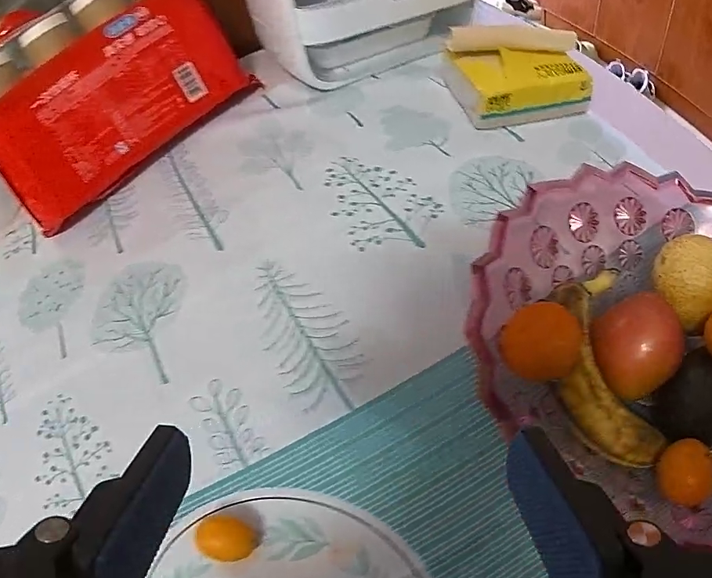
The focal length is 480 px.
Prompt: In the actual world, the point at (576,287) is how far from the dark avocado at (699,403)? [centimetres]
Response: I'd say 11.3 cm.

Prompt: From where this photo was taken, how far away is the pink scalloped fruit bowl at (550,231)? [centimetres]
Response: Somewhere near 31.6 cm.

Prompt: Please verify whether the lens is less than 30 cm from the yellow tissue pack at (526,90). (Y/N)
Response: N

